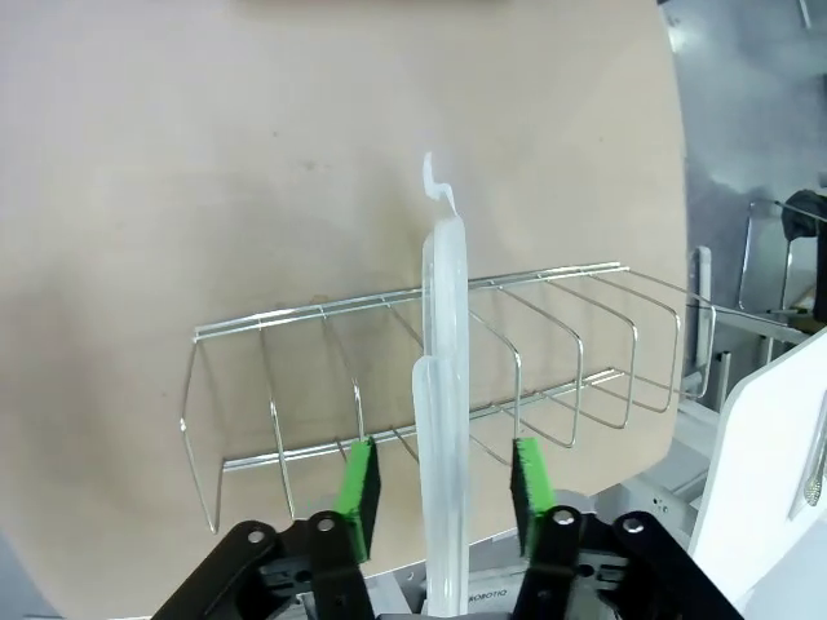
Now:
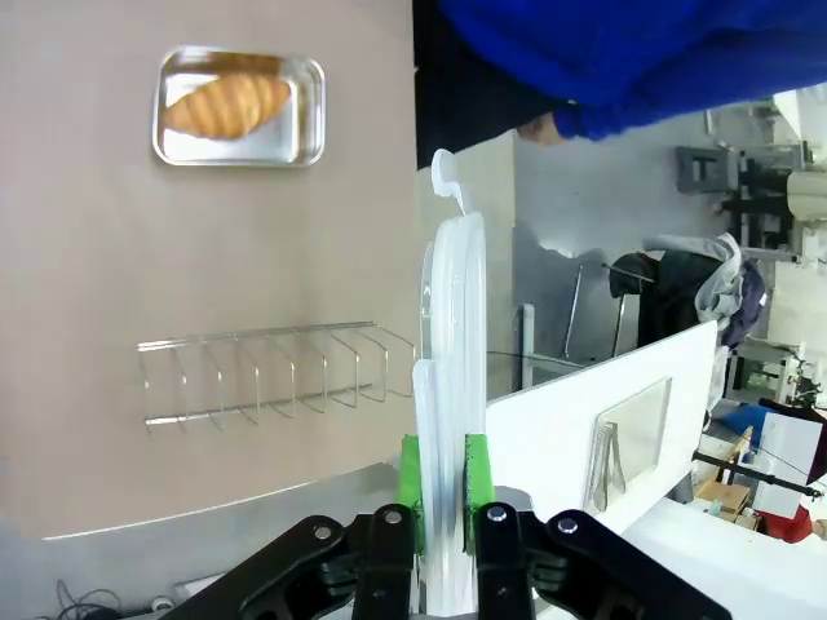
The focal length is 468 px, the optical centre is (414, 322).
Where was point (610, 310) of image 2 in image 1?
[780, 254]
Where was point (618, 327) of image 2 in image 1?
[786, 272]
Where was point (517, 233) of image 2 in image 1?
[689, 164]
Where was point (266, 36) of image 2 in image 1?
out of view
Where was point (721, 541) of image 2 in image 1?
out of view
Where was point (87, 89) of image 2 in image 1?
out of view
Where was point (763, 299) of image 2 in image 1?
out of view
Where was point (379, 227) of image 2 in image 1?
[632, 108]
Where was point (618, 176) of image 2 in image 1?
[779, 103]
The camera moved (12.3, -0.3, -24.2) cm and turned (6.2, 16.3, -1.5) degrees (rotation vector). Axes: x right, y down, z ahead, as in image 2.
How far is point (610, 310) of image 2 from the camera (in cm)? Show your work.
Same point in image 1: (780, 254)
Lens distortion: too large to triangulate
Depth: about 245.4 cm
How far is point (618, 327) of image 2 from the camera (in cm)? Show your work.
Same point in image 1: (786, 272)
Lens distortion: too large to triangulate
Depth: about 253.3 cm
